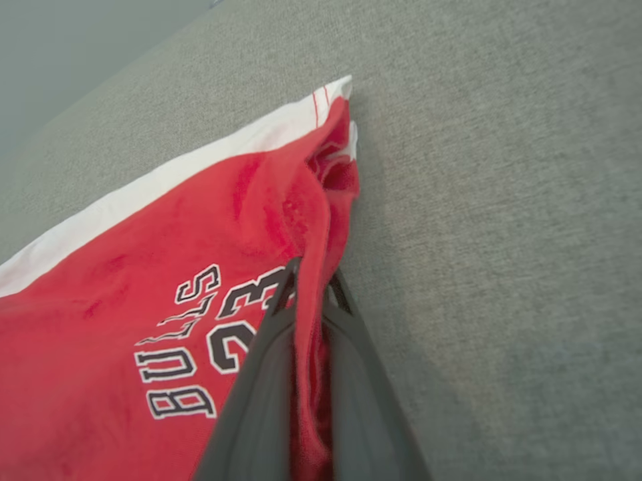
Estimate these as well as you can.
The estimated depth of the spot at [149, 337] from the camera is 0.116 m.
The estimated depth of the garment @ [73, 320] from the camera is 0.138 m.
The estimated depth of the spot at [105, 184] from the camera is 0.193 m.
